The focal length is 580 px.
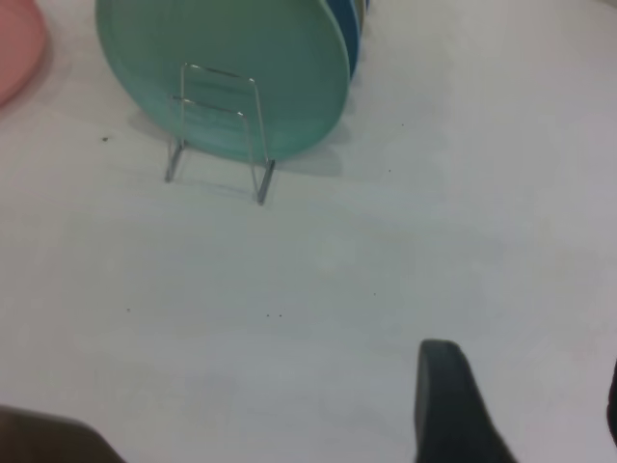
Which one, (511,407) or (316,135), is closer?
(511,407)

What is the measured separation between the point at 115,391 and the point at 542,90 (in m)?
0.493

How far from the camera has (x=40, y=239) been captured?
1.560 feet

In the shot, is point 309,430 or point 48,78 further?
point 48,78

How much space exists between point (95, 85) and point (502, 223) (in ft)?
1.307

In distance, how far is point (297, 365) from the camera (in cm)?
43.6

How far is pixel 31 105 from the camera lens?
0.546 meters

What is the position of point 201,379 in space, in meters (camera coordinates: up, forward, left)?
(-0.104, 0.426, 0.073)

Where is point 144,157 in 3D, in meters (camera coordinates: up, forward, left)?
(0.070, 0.525, 0.142)

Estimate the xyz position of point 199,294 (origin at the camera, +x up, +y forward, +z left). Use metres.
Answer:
(-0.046, 0.460, 0.082)

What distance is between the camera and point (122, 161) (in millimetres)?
521

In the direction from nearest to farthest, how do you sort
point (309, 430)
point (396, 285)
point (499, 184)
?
point (309, 430) < point (396, 285) < point (499, 184)

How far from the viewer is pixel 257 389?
42.5 centimetres

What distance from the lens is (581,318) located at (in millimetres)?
473

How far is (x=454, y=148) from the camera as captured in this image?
556mm

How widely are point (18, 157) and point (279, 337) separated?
11.02 inches

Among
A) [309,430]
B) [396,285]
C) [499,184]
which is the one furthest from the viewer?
[499,184]

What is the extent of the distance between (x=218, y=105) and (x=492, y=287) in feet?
0.891

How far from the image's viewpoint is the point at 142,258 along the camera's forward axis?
47.3 cm

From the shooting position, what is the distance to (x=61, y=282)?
0.457m

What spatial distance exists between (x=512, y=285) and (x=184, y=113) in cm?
31.0

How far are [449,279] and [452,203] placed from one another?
7.8 centimetres

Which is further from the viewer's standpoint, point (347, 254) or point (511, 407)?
point (347, 254)
